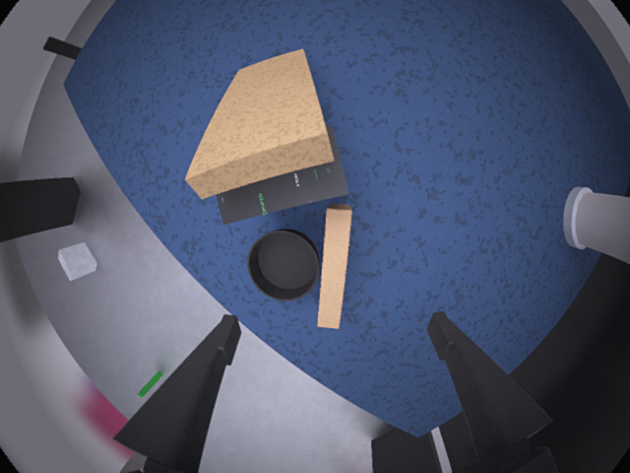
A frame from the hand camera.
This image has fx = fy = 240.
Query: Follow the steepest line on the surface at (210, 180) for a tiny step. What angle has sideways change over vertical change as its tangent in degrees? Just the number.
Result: 43
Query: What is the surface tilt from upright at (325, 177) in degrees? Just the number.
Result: 90
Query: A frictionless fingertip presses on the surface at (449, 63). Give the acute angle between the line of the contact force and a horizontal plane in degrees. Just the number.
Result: 90
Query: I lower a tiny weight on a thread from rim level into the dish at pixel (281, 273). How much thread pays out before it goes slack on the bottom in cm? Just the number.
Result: 2
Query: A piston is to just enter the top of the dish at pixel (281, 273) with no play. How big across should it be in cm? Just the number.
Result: 7
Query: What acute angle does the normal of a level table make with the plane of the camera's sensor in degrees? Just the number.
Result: 77
